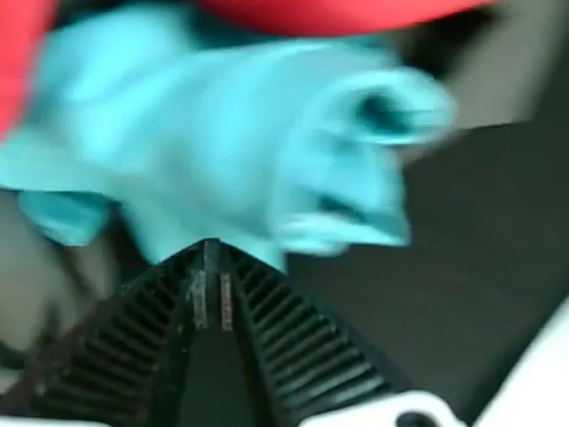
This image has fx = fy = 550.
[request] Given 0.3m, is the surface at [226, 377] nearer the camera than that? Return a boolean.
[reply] true
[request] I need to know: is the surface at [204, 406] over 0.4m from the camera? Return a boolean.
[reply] false
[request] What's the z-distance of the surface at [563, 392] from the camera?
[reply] 0.192m
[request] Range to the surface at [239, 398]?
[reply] 0.207m
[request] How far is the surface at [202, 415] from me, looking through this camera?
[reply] 0.212m
